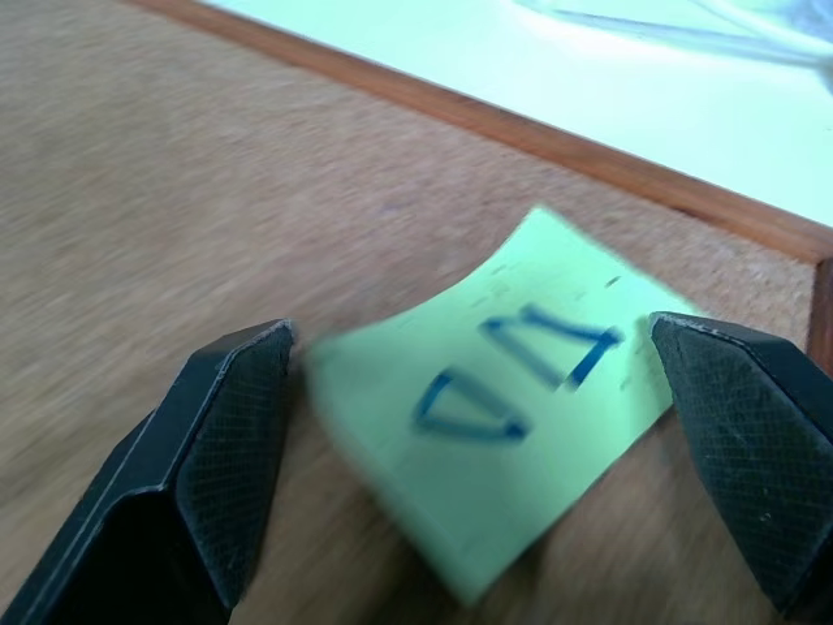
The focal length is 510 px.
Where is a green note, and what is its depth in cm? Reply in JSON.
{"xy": [482, 404], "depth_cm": 10.0}
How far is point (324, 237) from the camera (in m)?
0.13
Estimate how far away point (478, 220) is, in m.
0.14
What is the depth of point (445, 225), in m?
0.14
